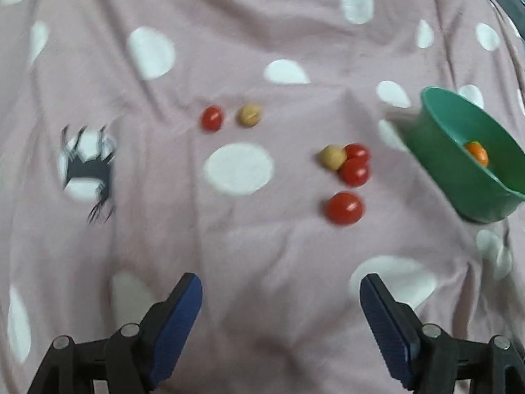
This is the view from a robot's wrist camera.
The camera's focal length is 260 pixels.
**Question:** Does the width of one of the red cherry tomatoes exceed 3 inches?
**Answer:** No.

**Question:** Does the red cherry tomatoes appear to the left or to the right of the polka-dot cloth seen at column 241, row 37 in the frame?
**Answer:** Right.

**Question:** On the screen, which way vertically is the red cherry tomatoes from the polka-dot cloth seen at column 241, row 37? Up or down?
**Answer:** Down.

